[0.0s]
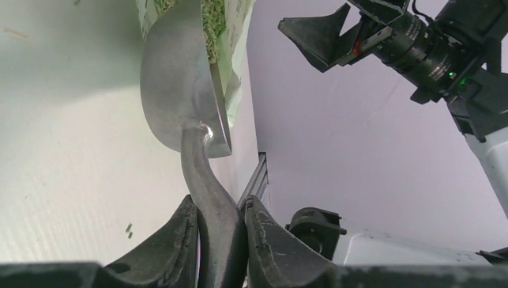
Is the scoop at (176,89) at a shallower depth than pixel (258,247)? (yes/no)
no
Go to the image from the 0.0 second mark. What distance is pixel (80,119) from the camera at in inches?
around 8.0 inches
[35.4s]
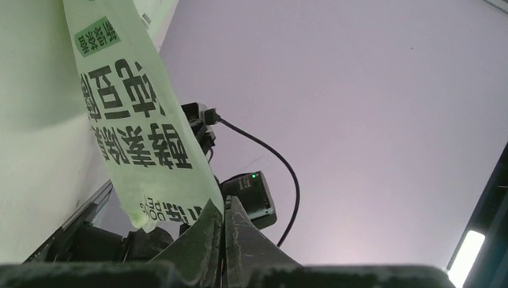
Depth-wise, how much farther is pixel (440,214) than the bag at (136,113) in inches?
around 29.4 inches
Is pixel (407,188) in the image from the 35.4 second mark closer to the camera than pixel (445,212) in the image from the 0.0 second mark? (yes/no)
no
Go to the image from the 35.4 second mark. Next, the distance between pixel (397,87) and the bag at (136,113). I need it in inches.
around 31.5 inches
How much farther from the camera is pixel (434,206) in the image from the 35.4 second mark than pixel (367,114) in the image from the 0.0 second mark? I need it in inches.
6.9 inches
